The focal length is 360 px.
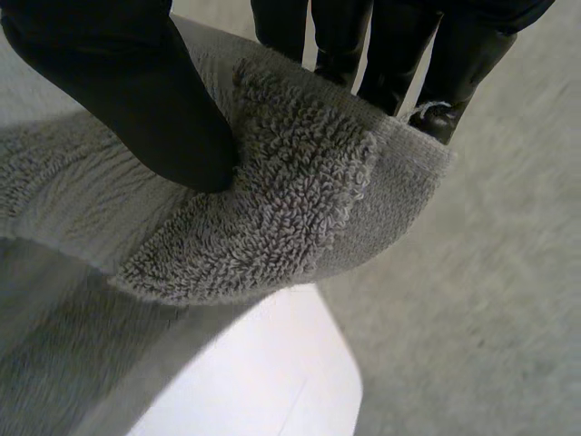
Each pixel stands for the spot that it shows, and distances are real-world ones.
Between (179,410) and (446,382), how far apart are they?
48.7cm

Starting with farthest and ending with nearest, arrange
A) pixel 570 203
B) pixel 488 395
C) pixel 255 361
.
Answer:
pixel 488 395, pixel 570 203, pixel 255 361

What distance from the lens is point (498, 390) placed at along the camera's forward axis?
566 mm

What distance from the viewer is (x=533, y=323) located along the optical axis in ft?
1.730

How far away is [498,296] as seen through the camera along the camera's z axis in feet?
1.759

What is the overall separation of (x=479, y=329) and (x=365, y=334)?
0.597 ft

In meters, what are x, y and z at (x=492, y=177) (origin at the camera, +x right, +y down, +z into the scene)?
(0.292, -0.053, 0.506)

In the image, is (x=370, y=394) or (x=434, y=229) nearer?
(x=434, y=229)

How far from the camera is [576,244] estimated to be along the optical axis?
0.487 metres

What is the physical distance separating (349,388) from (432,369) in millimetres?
156

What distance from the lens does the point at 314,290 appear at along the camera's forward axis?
0.595 metres

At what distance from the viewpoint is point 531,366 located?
0.541m

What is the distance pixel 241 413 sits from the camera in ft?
1.102

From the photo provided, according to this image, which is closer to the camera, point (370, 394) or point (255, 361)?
point (255, 361)

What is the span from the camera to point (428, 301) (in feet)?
1.889

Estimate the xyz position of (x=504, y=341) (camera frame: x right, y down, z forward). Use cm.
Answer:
(33.5, 19.6, 54.8)

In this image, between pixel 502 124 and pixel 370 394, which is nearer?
pixel 502 124

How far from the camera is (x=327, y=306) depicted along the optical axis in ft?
2.027

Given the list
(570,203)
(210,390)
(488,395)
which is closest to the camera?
(210,390)

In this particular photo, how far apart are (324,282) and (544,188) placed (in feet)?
1.173

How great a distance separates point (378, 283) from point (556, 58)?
397mm

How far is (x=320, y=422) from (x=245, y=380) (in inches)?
5.71

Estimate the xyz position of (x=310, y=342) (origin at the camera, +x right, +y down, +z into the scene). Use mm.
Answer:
(33, 182, 508)
